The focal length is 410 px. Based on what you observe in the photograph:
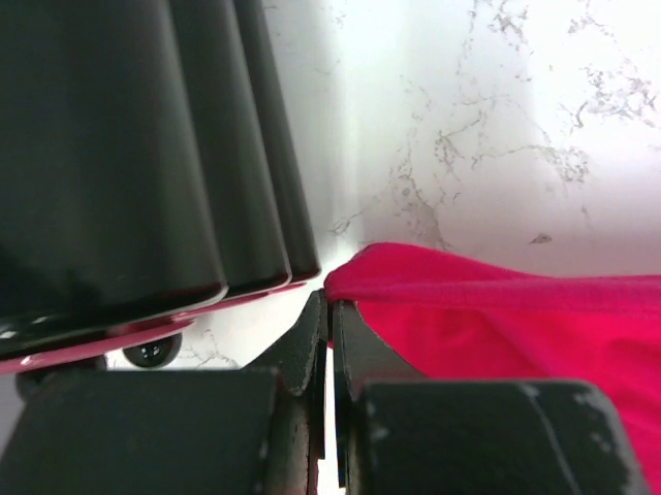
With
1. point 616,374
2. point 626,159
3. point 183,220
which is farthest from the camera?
point 626,159

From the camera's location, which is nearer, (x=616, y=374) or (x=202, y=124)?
(x=202, y=124)

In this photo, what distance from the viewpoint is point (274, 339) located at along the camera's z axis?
0.244 m

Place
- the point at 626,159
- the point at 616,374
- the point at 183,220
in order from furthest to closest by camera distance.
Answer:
the point at 626,159, the point at 616,374, the point at 183,220

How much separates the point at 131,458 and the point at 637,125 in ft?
0.876

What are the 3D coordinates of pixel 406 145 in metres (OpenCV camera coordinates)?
(0.040, -0.060, 0.233)

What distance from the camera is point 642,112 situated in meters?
0.213

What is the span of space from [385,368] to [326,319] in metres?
0.038

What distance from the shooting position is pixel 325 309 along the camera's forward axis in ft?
0.404

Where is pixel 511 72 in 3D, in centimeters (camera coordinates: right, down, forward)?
(9.8, -9.9, 22.4)

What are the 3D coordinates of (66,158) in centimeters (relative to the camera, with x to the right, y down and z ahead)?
(-4.9, -1.6, 7.2)

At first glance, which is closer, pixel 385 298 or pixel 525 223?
pixel 385 298

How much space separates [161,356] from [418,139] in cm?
18.6

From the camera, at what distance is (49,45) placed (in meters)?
0.074

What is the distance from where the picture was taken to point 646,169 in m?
0.212

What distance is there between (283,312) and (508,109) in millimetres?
174

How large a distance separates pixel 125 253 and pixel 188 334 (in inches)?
7.62

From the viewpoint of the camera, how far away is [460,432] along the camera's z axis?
0.100 feet

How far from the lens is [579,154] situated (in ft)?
0.714

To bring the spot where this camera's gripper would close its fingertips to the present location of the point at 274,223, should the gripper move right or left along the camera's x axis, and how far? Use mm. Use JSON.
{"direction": "left", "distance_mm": 21}

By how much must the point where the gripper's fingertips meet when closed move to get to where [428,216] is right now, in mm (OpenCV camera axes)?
(54, -38, 81)

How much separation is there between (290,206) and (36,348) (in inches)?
5.32

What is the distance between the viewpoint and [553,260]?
0.718ft

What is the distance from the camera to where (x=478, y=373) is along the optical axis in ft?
0.610

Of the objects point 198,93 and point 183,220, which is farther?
point 198,93

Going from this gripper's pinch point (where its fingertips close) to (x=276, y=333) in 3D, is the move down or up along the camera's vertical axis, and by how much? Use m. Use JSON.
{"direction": "down", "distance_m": 0.032}

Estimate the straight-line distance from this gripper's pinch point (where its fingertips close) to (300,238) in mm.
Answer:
55
